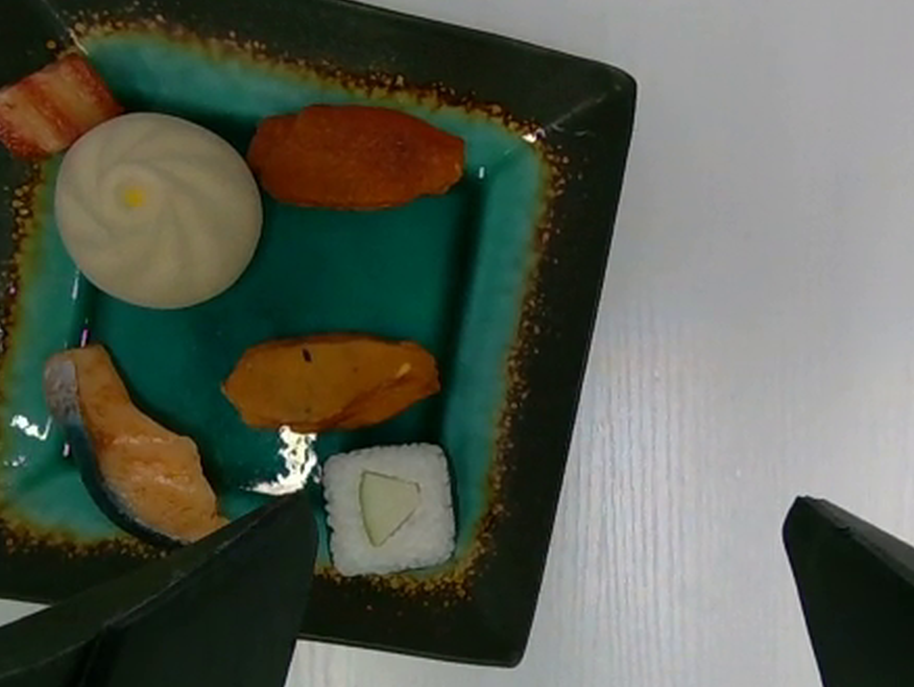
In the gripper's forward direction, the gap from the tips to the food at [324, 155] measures 0.15 metres.
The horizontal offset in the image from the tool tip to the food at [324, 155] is 0.08 metres to the left.
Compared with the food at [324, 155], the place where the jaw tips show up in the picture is lower.
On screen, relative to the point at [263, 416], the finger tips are lower.
